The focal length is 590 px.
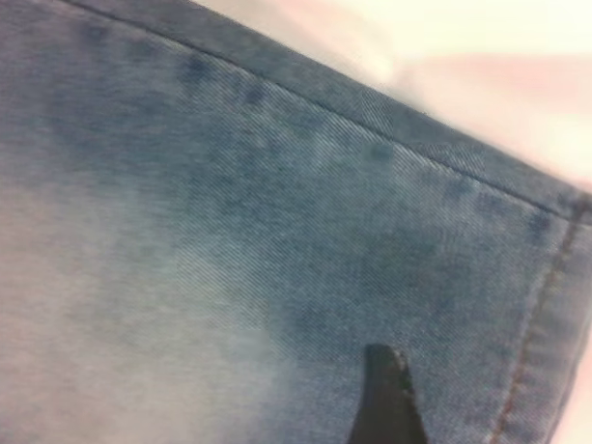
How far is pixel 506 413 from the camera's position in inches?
9.03

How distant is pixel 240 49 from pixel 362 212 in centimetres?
7.7

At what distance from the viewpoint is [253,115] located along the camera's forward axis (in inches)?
8.74

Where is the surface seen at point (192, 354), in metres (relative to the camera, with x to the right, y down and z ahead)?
(-0.040, 0.051, 0.227)

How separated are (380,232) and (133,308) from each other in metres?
0.100

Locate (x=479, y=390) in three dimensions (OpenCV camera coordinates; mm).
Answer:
(71, 65, 227)

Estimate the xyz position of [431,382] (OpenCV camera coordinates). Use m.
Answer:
(0.052, 0.062, 0.225)

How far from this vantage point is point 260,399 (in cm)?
22.7

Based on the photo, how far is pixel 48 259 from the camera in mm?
230

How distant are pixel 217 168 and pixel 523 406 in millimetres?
150

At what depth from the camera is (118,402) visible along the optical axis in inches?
9.02

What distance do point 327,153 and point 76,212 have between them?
0.326 ft

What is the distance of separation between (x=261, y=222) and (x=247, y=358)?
53 mm

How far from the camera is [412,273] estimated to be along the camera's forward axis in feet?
0.736

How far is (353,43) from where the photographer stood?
8.98 inches

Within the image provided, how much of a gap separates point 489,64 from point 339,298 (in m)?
0.106

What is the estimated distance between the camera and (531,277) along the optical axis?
227mm

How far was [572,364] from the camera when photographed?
229 mm
